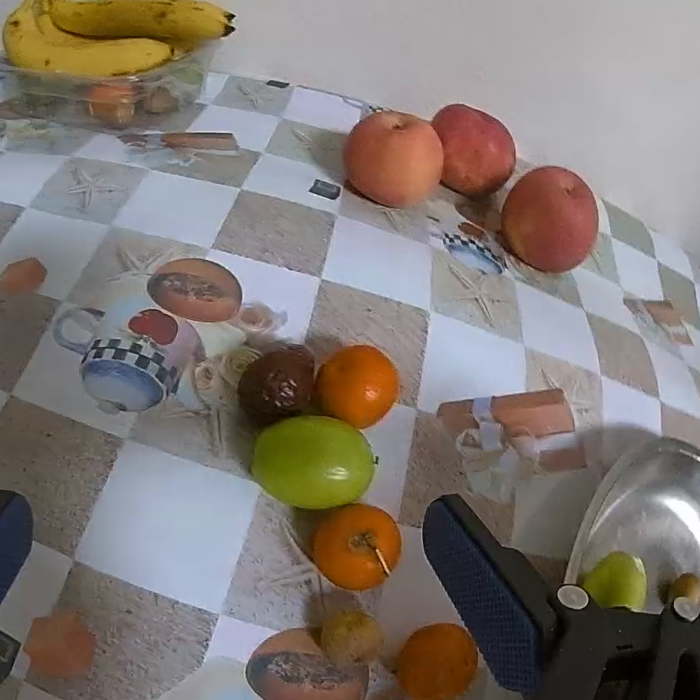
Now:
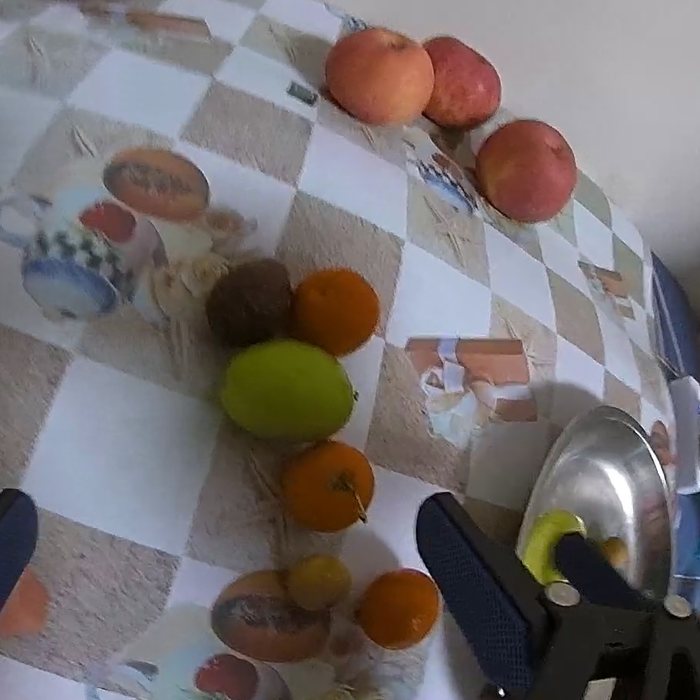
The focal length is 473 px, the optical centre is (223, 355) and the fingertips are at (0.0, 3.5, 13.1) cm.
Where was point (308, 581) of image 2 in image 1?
[341, 636]
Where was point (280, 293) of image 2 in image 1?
[301, 374]
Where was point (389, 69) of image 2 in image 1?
[395, 150]
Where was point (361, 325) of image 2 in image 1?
[376, 392]
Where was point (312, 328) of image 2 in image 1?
[333, 402]
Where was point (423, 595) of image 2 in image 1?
[459, 649]
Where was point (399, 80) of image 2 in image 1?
[408, 158]
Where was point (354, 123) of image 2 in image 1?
[377, 209]
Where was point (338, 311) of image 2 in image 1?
[352, 382]
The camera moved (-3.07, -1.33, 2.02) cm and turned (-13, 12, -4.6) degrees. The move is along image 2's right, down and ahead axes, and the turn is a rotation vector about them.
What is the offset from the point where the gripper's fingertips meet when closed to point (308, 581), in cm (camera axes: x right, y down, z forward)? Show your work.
In image 1: (341, 636)
Lens distortion: large, but it has little effect on this depth
With the camera's turn undone = (341, 636) rotated by (13, -12, 4.6) degrees = (217, 505)
Shift in x = 217 - 308 = -91 px
Pixels from centre = 217 - 223 = -6 px
Depth = (focal length · move right - pixels from centre · move ahead) / shift = (473 · (-3.07) - (-6) · 2.02) / (-91) = (-1452.11 - (-12.12)) / (-91) = -1439.99 / (-91) = 15.8 cm
Right of the camera ≈ 3.1 cm
Down from the camera ≈ 8.3 cm
Offset = (right, down, depth) - fingertips = (3.1, 8.3, 15.8) - (0.0, 3.5, 13.1) = (3.1, 4.8, 2.7) cm
Is that point where the fingertips would close? no
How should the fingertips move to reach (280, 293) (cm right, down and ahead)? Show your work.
In image 1: (301, 374)
Lens distortion: small
With the camera's turn undone = (301, 374) rotated by (13, -12, 4.6) degrees = (204, 268)
Shift in x = 204 - 280 = -76 px
Pixels from centre = 204 - 223 = -19 px
Depth = (focal length · move right - pixels from centre · move ahead) / shift = (473 · (-3.07) - (-19) · 2.02) / (-76) = (-1452.11 - (-38.38)) / (-76) = -1413.73 / (-76) = 18.6 cm
Right of the camera = (x - centre x) · depth / focal length = (280 - 223) · 18.6 / 473 = 2.2 cm
Down from the camera = (y - centre y) · depth / focal length = (293 - 355) · 18.6 / 473 = -2.4 cm
Offset = (right, down, depth) - fingertips = (2.2, -2.4, 18.6) - (0.0, 3.5, 13.1) = (2.2, -5.9, 5.5) cm
Is that point where the fingertips would close? no
